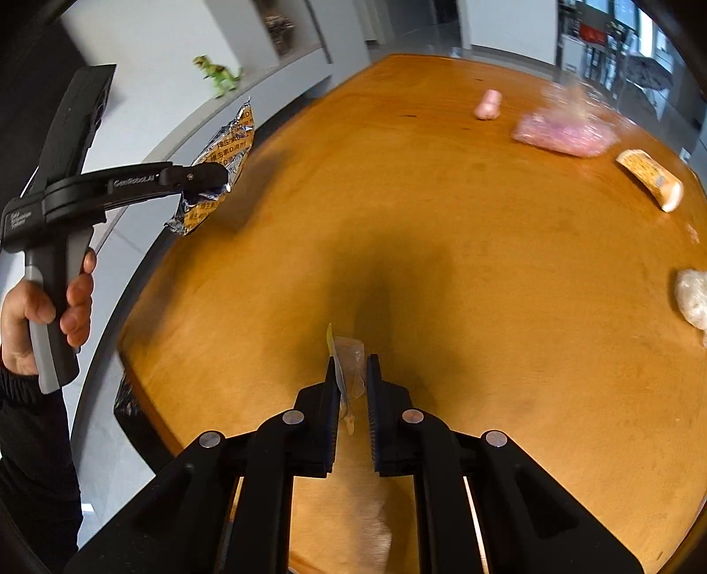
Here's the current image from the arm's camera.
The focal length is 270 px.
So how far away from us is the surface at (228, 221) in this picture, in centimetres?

28.3 centimetres.

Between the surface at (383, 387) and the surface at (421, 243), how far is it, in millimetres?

149 millimetres.

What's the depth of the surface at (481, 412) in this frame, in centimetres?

15.3 centimetres.

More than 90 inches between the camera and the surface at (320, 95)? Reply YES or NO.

NO.

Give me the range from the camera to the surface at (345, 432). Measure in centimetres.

16.8 centimetres.

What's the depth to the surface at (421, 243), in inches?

8.5 inches.

